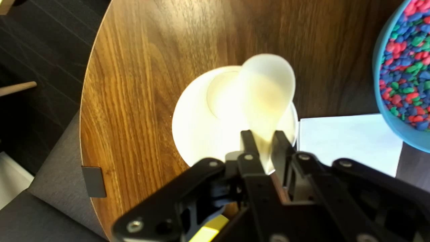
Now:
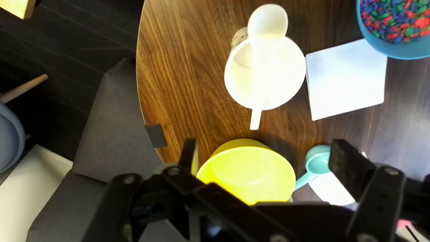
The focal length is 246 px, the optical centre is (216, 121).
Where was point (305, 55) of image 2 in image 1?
[299, 119]
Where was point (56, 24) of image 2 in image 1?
[59, 36]
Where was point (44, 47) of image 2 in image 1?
[41, 55]
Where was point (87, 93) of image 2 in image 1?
[72, 110]
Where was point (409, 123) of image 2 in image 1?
hidden
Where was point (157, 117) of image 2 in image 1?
[99, 158]
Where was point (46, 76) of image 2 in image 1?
[35, 83]
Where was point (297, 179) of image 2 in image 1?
out of view
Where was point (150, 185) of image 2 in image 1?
on the gripper
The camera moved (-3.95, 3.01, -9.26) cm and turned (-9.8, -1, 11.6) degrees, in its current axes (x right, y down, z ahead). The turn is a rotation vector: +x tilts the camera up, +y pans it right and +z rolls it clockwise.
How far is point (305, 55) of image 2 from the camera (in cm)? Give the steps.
In image 1: (299, 119)
Lens distortion: small
Without the rotation = (299, 119) rotated by (9.8, 1, -11.6) degrees = (299, 59)
Shift in x = 299 - 305 = -6 px, too small to triangulate
Depth: about 37.4 cm
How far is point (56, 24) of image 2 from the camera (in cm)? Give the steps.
In image 1: (59, 36)
Lens distortion: small
Without the rotation = (59, 36) rotated by (9.8, 1, -11.6) degrees = (36, 23)
Shift in x = 36 - 56 = -20 px
Pixels from centre = 36 - 216 = -180 px
Depth = (focal length * move right - pixels from centre * move ahead) / shift = (246 * (-3.95) - (-180) * (-9.26)) / (-20) = (-971.7 - 1666.8) / (-20) = -2638.5 / (-20) = 131.9 cm
